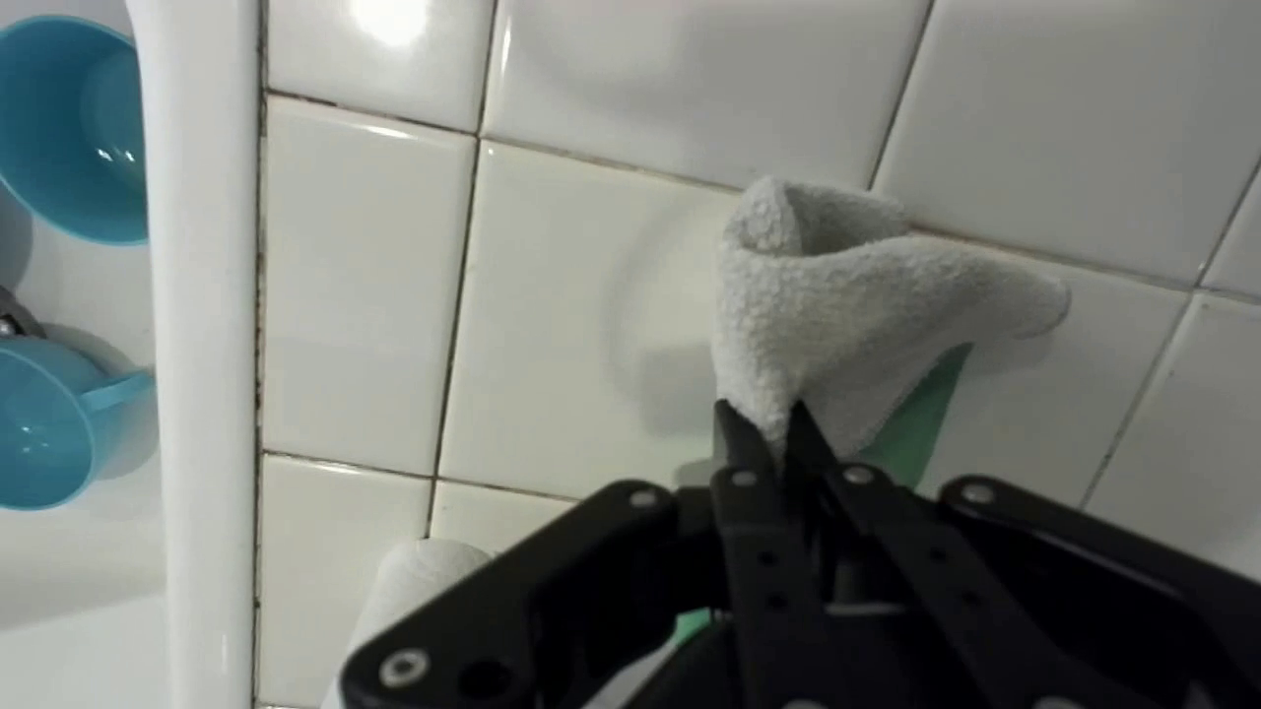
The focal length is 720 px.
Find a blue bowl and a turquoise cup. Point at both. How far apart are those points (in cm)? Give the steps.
Blue bowl: at (72, 126), depth ≈ 34.4 cm
Turquoise cup: at (63, 402), depth ≈ 42.0 cm
Offset in the image plane ≈ 15.0 cm
Depth offset = 42.0 - 34.4 = 7.6 cm
Distance = √(offset in the image plane² + depth offset²) = √(15.0² + 7.6²) = 16.8 cm
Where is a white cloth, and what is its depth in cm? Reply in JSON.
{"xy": [851, 296], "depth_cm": 15.7}
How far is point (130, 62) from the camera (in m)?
0.333
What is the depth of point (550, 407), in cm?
23.0
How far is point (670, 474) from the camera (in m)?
0.241
